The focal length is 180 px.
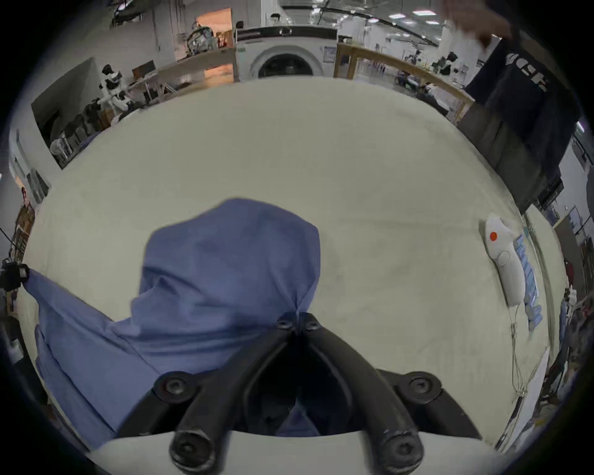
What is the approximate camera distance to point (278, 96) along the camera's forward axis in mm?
328

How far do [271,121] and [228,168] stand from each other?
0.425 ft

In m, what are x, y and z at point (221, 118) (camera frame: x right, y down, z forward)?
(-0.145, -0.231, 0.271)

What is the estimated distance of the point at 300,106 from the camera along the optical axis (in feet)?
0.957

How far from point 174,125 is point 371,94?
0.553m

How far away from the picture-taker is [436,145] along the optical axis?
0.266m

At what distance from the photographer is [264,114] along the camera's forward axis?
0.887 feet

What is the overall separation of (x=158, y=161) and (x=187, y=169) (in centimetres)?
8.4

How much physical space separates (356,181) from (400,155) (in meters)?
0.114

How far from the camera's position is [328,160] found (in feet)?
0.705

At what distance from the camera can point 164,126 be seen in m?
0.289

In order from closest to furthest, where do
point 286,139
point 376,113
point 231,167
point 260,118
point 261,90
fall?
point 231,167
point 286,139
point 260,118
point 376,113
point 261,90

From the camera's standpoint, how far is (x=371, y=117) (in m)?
0.284

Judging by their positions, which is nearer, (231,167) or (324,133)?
(231,167)

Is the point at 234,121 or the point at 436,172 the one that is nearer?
the point at 436,172

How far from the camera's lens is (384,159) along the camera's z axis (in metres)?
0.222

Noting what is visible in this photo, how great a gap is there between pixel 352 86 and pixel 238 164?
528 mm

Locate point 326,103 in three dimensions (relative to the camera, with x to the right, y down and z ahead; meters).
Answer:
(0.064, -0.292, 0.308)

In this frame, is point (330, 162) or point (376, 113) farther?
point (376, 113)

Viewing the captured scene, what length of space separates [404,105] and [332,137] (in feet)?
1.371

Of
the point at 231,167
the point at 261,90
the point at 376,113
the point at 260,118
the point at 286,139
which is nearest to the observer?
the point at 231,167

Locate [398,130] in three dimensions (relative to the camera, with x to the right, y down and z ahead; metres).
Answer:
(0.204, -0.214, 0.270)

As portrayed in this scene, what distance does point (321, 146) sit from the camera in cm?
22.6
